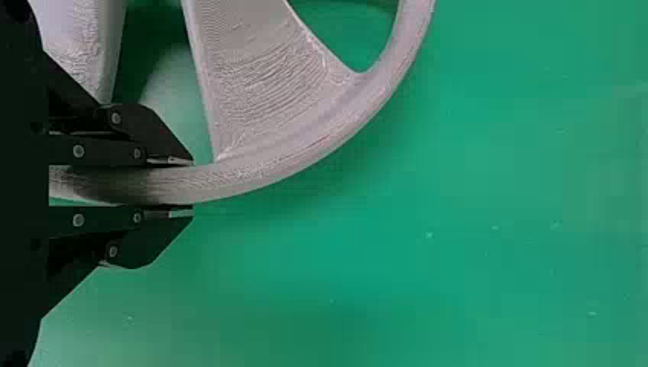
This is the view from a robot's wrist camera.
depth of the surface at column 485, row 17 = 274 mm
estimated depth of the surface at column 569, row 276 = 285 mm
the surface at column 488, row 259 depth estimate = 258 mm
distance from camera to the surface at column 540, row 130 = 286 mm
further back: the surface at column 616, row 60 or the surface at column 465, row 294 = the surface at column 616, row 60
